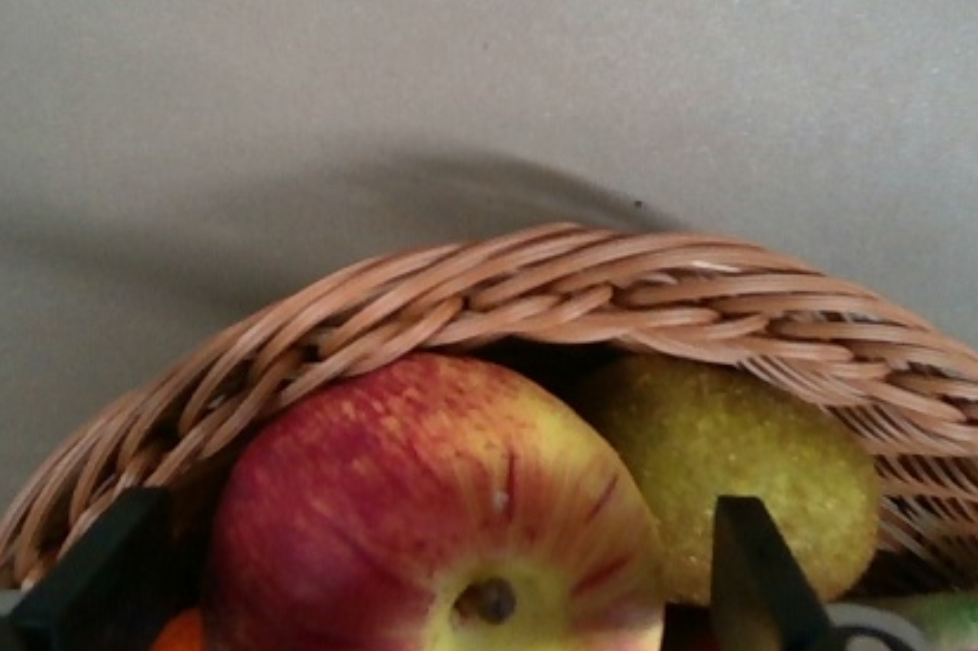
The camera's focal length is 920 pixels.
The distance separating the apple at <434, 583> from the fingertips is 4.1 centimetres.
